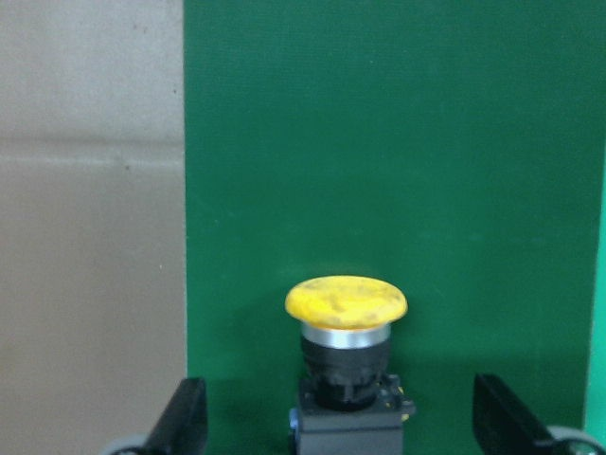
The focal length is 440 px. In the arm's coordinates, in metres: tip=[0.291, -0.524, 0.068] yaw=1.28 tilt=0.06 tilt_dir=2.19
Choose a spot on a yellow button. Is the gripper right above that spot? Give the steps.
Yellow button: pixel (342, 302)
Spot straight below the gripper: (338, 389)
Gap right in the picture ≈ 0.000 m
Gap up in the picture ≈ 0.035 m
Picture right, in the arm's axes = (cos(yaw), sin(yaw)) = (cos(1.28), sin(1.28)) = (0.287, 0.958)
Picture up, in the arm's axes = (-sin(yaw), cos(yaw)) = (-0.958, 0.287)
Move = gap right × picture right + gap up × picture up = 0.000 × (0.287, 0.958) + 0.035 × (-0.958, 0.287) = (-0.034, 0.010) m
Target = tip + move = (0.291, -0.524) + (-0.034, 0.010) = (0.257, -0.514) m
Length of the move = √((-0.034)² + 0.010²) = 0.035 m
Lined up (within 0.02 m)? 0.035 ≥ 0.02, so no
